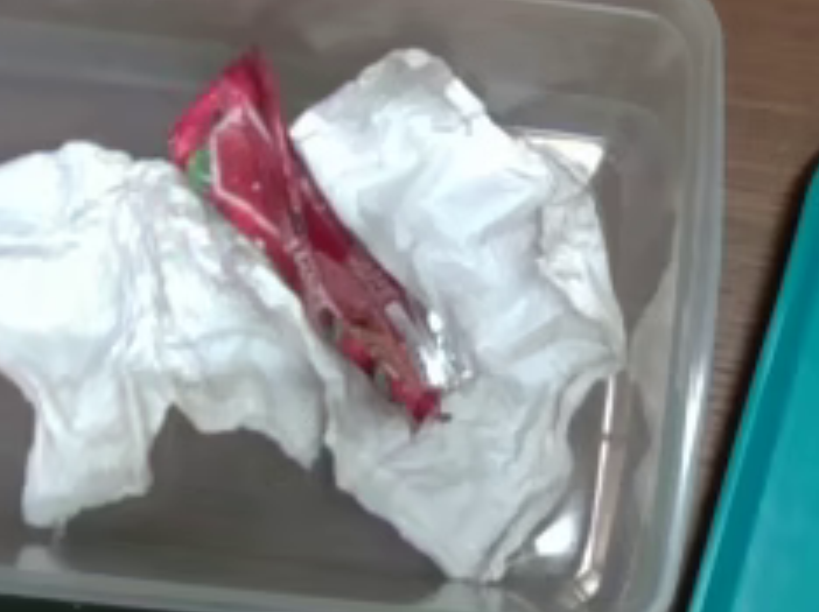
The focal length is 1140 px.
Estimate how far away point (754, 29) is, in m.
0.420
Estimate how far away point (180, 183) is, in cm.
37.6
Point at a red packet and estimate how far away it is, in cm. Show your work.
Pixel: (236, 159)
Opposite edges: (206, 93), (425, 418)
Apparent size = sqrt((425 - 206)**2 + (418 - 93)**2) = 392 px
Physical size ~ 12.7 cm
Distance from the camera = focal length * physical size / apparent size = 1140 * 12.7 / 392 = 36.9 cm
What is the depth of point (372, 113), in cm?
37.6
